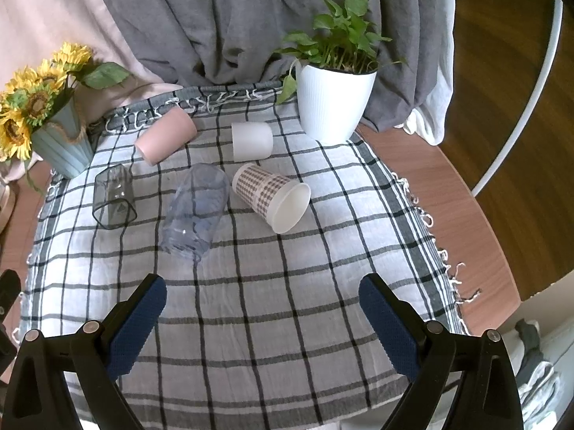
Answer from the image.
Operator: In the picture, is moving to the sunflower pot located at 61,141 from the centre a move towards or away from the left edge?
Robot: Towards
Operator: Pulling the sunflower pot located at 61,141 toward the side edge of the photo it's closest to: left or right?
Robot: Left
